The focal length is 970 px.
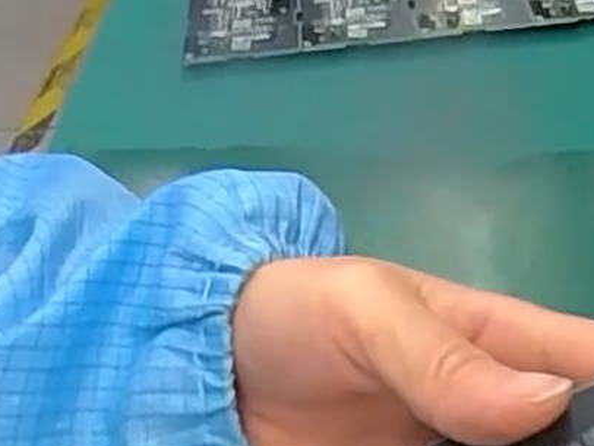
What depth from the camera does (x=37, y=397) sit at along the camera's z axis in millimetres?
244

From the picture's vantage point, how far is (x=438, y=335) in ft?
0.678

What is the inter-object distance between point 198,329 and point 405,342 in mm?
55

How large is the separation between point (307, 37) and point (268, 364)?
27.3 cm

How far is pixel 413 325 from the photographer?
208 mm

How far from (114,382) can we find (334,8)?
0.281m

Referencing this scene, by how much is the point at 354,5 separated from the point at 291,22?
3.4cm

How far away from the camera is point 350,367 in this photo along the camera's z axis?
21.5cm

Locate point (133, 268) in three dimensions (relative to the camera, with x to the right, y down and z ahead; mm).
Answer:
(-42, 11, 259)

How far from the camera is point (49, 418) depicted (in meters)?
0.248

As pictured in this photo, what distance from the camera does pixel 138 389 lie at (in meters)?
0.238

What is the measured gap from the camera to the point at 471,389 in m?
0.193

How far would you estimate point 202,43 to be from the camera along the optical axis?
47.7cm

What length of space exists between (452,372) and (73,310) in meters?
0.099

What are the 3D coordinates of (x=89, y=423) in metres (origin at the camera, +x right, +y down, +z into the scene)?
(-0.051, 0.049, 0.255)

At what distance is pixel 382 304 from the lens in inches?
8.35

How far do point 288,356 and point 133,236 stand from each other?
62 millimetres

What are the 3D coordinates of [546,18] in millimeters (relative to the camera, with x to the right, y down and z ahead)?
(122, -100, 458)
